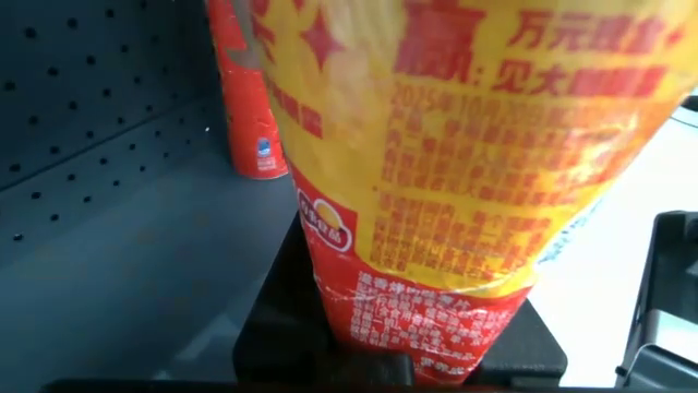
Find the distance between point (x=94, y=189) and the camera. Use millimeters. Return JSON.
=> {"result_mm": 284}
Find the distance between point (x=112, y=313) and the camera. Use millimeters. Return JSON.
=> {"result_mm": 235}
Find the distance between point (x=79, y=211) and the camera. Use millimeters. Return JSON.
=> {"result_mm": 281}
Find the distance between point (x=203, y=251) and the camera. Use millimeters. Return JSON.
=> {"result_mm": 274}
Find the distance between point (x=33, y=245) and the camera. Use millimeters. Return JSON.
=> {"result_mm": 263}
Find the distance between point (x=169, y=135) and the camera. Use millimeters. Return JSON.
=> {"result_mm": 322}
